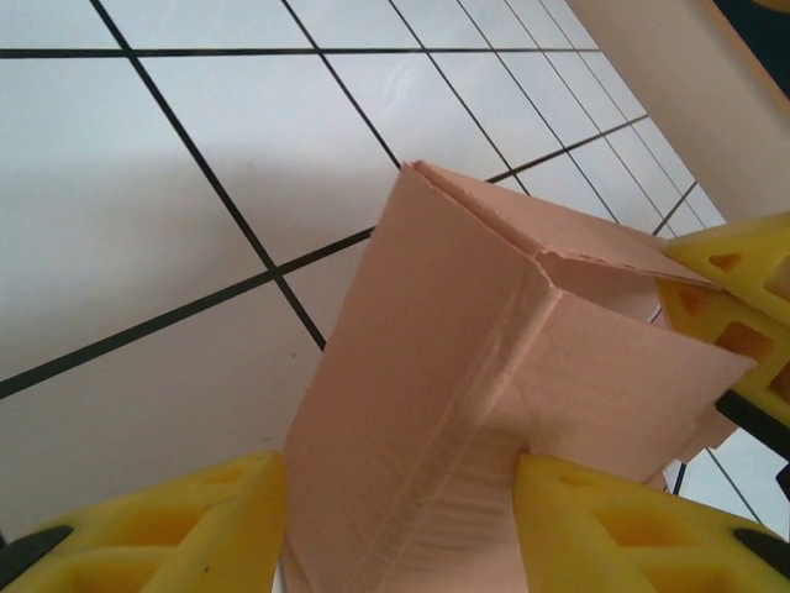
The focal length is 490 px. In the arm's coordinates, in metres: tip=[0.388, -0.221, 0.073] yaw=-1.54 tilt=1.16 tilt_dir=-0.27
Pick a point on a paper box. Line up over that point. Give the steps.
Paper box: pixel (495, 336)
Going straight down, the gripper lands at: (400, 477)
Offset right in the image ≈ -0.005 m (measured in the arm's xy plane; from this camera angle, the point appears right of the landing spot)
Offset up in the image ≈ 0.013 m
Image right, in the arm's axes = (cos(yaw), sin(yaw)) = (cos(-1.54), sin(-1.54)) = (0.031, -1.000)
Image up, in the arm's axes = (-sin(yaw), cos(yaw)) = (1.000, 0.031)
Move = offset right × image right + offset up × image up = -0.005 × (0.031, -1.000) + 0.013 × (1.000, 0.031) = (0.013, 0.005) m
Goal = tip + move = (0.388, -0.221) + (0.013, 0.005) = (0.401, -0.216) m
Distance to move = √(0.013² + 0.005²) = 0.014 m
Lined up to begin with (within 0.02 m)? 0.014 < 0.02, so yes
